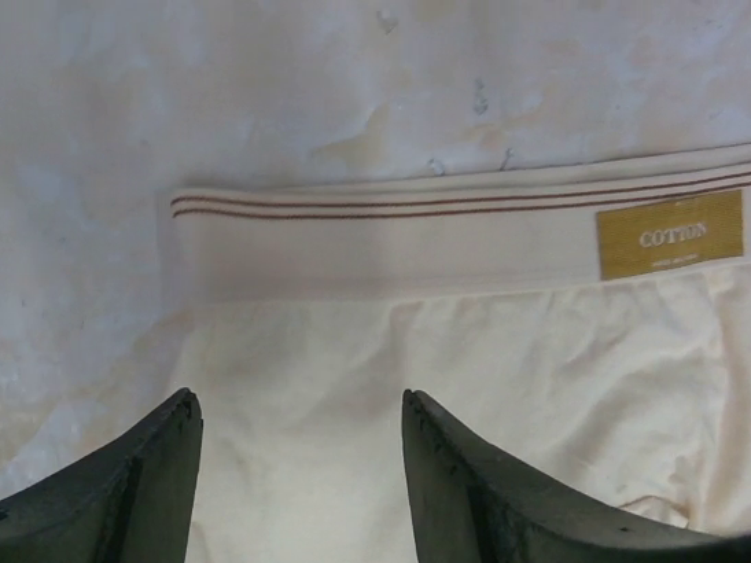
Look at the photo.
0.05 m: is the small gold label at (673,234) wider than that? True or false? False
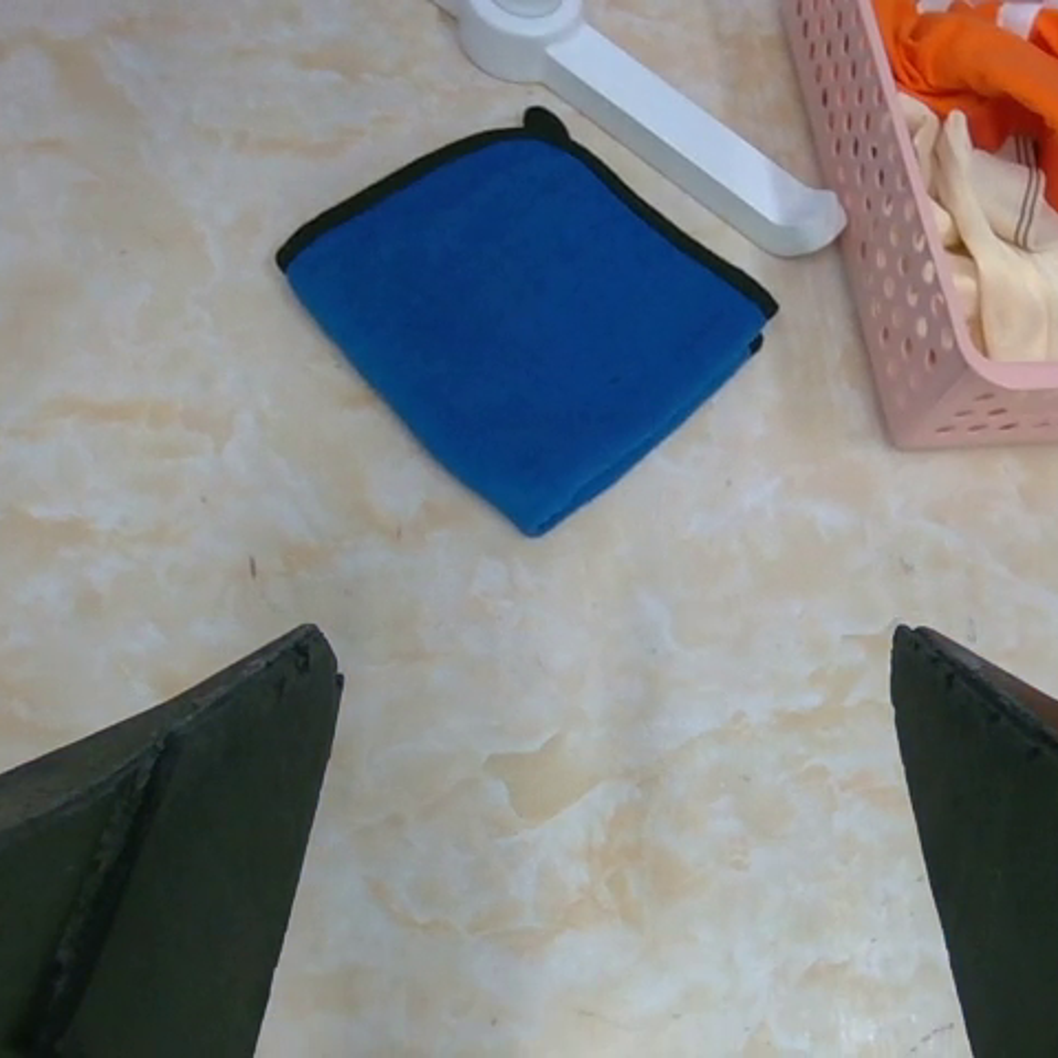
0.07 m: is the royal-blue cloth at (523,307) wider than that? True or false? True
